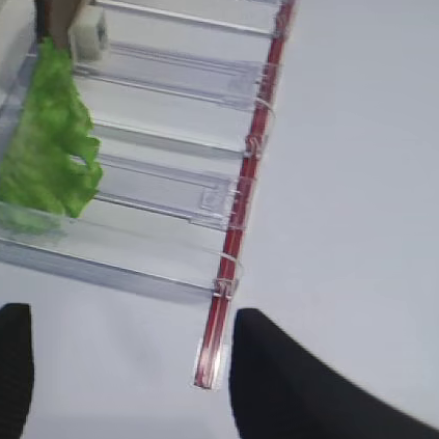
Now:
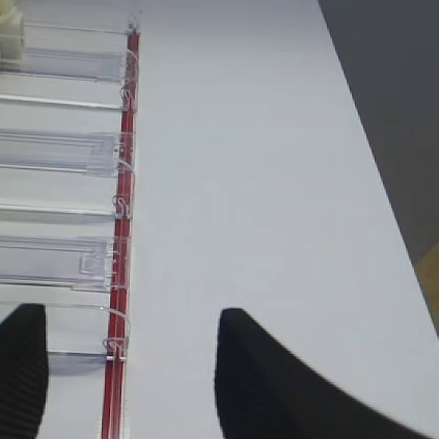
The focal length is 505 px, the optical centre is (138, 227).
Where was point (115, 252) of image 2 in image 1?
[238, 192]
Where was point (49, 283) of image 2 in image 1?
[169, 213]
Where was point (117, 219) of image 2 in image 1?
[246, 158]
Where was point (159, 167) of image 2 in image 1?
[300, 107]
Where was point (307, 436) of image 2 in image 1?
on the gripper
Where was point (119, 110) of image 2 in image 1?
[269, 36]
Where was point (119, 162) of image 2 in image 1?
[257, 99]
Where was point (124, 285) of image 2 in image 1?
[241, 227]
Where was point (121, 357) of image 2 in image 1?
[228, 296]
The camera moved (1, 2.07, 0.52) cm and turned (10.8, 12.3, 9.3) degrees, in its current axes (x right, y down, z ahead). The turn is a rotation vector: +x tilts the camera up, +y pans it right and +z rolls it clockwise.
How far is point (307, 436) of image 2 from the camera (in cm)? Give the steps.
Match in image 1: it moves with the camera, so can't triangulate
Estimated depth ≈ 6.7 cm
